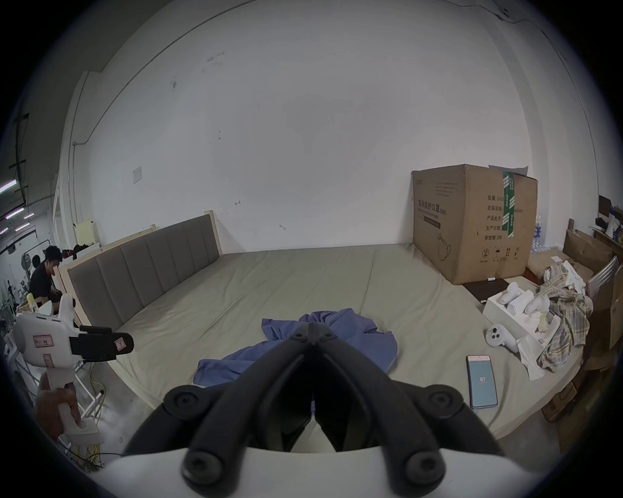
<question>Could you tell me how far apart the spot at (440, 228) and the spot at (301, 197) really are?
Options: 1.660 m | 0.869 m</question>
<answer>0.869 m</answer>
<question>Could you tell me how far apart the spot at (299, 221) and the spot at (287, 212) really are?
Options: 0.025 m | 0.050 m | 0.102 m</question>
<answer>0.102 m</answer>
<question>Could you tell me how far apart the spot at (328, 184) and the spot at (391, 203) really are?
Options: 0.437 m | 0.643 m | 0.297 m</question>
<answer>0.437 m</answer>
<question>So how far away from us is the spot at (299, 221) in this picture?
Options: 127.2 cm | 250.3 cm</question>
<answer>127.2 cm</answer>
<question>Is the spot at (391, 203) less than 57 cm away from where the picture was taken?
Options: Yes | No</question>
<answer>No</answer>
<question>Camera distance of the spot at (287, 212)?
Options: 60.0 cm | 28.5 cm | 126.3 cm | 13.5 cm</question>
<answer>126.3 cm</answer>
